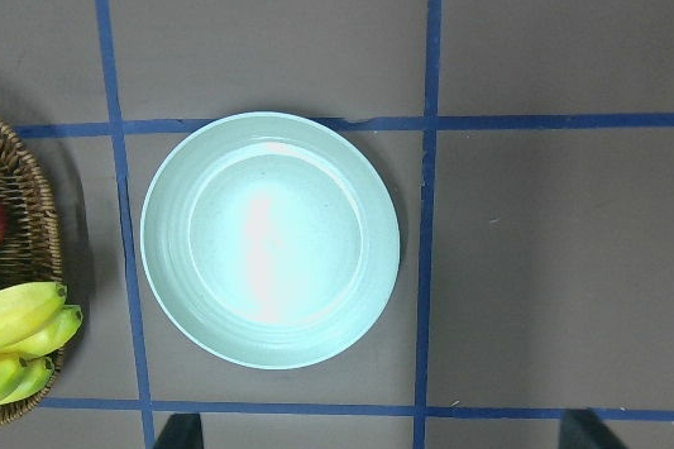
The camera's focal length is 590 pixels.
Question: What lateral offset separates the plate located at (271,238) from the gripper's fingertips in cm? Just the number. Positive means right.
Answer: -7.1

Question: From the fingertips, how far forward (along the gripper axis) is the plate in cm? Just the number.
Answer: 31.0

